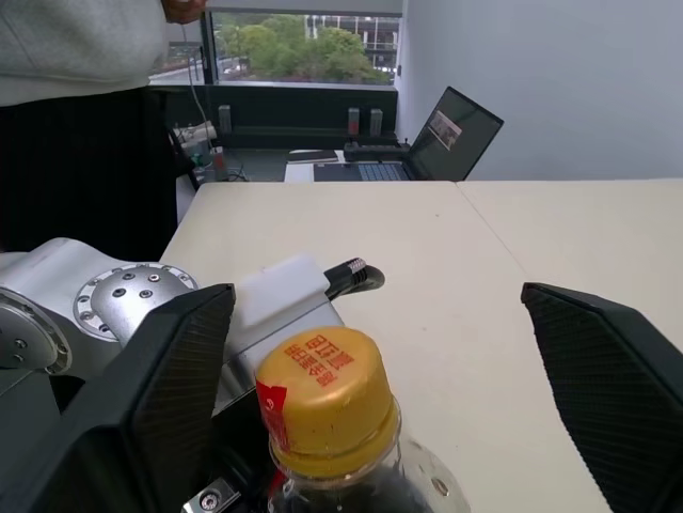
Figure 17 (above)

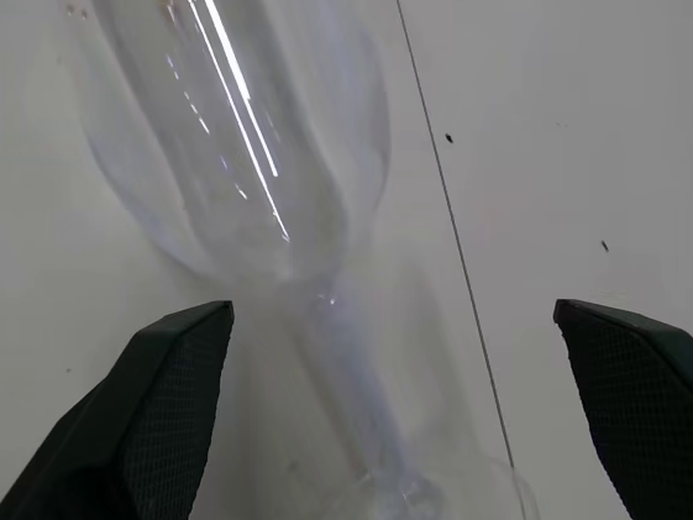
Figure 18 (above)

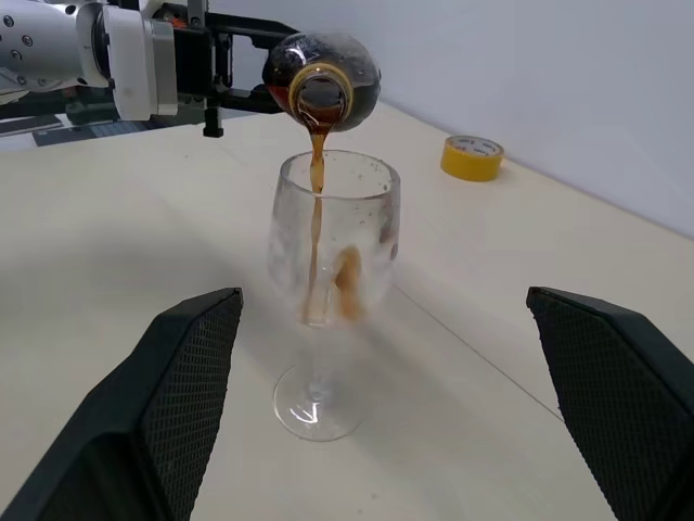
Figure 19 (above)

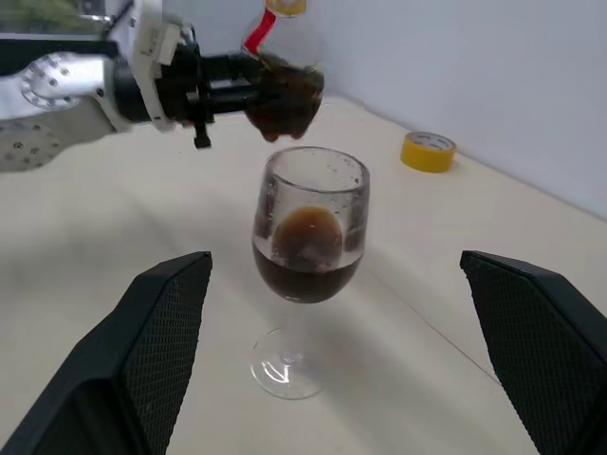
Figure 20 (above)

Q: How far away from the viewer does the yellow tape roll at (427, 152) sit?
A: 59.2cm.
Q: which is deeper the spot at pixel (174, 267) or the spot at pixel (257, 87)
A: The spot at pixel (257, 87).
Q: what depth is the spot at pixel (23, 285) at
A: 34.3cm.
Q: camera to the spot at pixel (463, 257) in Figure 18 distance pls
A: 19.7cm.
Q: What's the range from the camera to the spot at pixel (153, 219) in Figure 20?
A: 43.9cm.
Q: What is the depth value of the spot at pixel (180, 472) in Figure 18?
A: 7.0cm.
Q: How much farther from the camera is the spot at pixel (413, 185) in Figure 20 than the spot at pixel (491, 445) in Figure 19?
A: 28.9cm.
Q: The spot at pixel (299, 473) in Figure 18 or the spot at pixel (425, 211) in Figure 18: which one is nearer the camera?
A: The spot at pixel (299, 473) in Figure 18.
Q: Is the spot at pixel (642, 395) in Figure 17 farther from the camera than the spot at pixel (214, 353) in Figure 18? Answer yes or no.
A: No.
